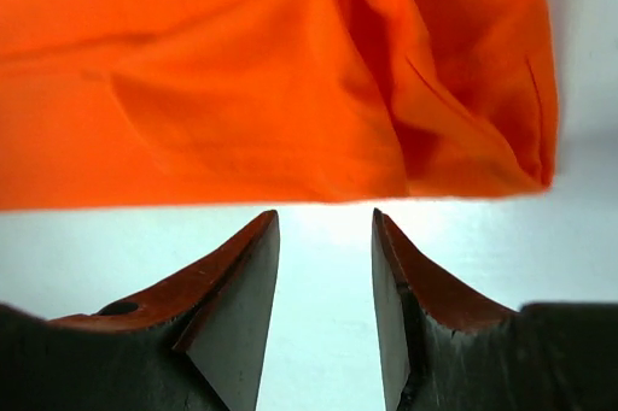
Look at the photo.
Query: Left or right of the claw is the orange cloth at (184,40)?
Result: left
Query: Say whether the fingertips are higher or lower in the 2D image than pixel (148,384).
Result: higher
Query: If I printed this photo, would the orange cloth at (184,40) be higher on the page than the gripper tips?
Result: yes
